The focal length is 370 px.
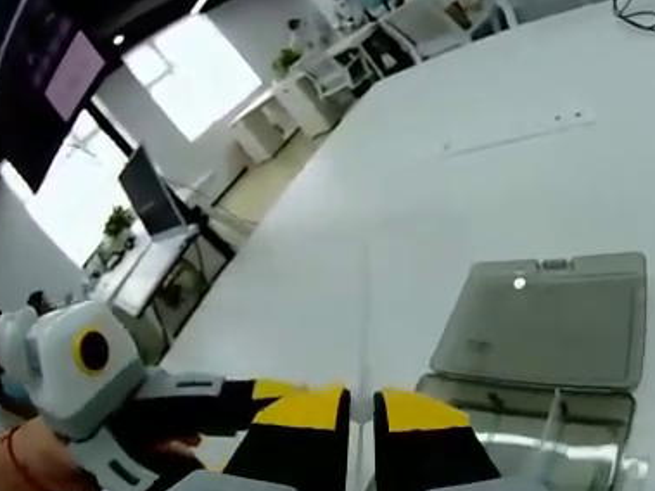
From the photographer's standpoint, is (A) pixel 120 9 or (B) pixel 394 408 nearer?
(B) pixel 394 408

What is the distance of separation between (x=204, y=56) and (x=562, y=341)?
19.555 ft

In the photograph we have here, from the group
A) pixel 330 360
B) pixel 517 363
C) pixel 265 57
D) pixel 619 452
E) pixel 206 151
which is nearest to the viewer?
pixel 619 452

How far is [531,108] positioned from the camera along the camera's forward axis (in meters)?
0.49

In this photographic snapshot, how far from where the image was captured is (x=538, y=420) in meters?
0.21

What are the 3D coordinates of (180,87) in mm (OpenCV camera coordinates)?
(-2221, -2286, 4747)

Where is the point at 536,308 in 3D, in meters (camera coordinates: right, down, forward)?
(0.166, 0.053, 0.256)

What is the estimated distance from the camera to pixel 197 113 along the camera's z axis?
16.127 ft

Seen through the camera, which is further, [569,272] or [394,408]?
[569,272]

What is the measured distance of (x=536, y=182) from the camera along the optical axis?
0.38 m

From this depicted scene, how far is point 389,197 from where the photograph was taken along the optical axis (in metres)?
0.58

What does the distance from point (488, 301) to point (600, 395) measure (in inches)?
5.46

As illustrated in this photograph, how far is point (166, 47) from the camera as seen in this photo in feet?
15.09

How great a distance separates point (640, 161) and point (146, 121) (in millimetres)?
5375

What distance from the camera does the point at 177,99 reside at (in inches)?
186.54

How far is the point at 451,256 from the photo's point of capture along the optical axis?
39.5 centimetres

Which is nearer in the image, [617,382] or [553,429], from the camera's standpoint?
[617,382]

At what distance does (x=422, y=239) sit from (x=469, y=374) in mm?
235

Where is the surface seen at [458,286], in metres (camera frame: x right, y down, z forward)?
(0.134, 0.043, 0.359)

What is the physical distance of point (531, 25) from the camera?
0.74 m

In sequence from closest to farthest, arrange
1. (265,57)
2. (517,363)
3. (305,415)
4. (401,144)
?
1. (305,415)
2. (517,363)
3. (401,144)
4. (265,57)

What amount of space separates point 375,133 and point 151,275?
25.15 inches

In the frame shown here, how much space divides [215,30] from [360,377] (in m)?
6.14
